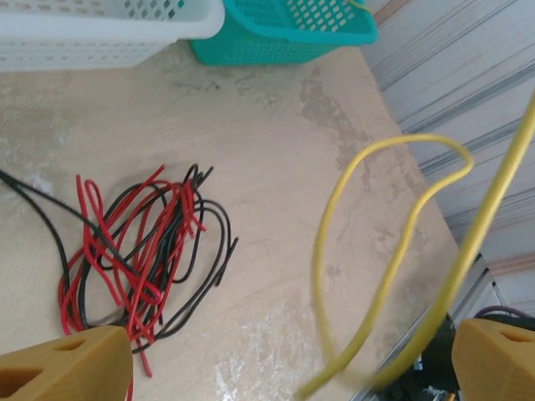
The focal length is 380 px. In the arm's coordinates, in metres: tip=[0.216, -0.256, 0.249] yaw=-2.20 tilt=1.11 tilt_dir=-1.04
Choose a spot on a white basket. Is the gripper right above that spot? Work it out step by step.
White basket: pixel (44, 18)
Going straight down, the gripper lands at: (69, 378)
Error right in the image ≈ -0.085 m
Error up in the image ≈ 0.180 m
Image right, in the arm's axes = (cos(yaw), sin(yaw)) = (cos(-2.20), sin(-2.20)) = (-0.589, -0.808)
Image up, in the arm's axes = (-sin(yaw), cos(yaw)) = (0.808, -0.589)
Move = error right · image right + error up · image up = -0.085 · (-0.589, -0.808) + 0.180 · (0.808, -0.589) = (0.196, -0.037) m
New position = tip + move = (0.216, -0.256) + (0.196, -0.037) = (0.412, -0.293) m
Distance to move = √(0.196² + (-0.037)²) = 0.199 m
Lined up (within 0.02 m)? 0.199 ≥ 0.02, so no
